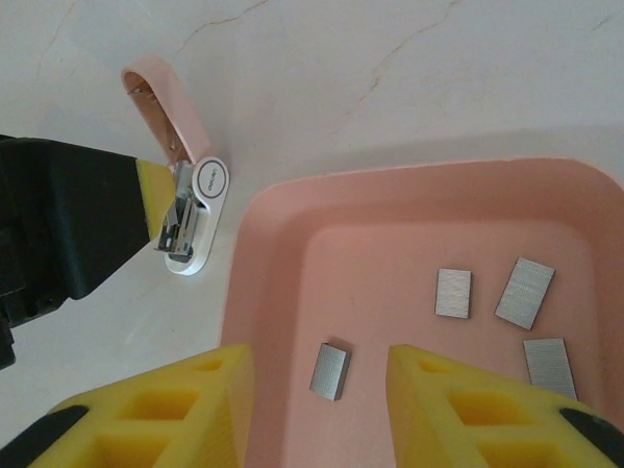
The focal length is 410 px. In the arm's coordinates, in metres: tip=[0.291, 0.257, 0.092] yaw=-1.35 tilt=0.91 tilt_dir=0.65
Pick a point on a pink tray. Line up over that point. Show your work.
Pink tray: pixel (341, 253)
Where the gripper would land: (413, 362)
Error right in the image ≈ -0.030 m
Error up in the image ≈ 0.047 m
Image right, in the arm's axes = (cos(yaw), sin(yaw)) = (cos(-1.35), sin(-1.35)) = (0.219, -0.976)
Image up, in the arm's axes = (-sin(yaw), cos(yaw)) = (0.976, 0.219)
Move = error right * image right + error up * image up = -0.030 * (0.219, -0.976) + 0.047 * (0.976, 0.219) = (0.039, 0.040) m
Goal = tip + move = (0.291, 0.257) + (0.039, 0.040) = (0.330, 0.297) m
Distance to move = sqrt(0.039^2 + 0.040^2) = 0.056 m
Lined up to begin with (within 0.02 m)? 0.056 >= 0.02, so no
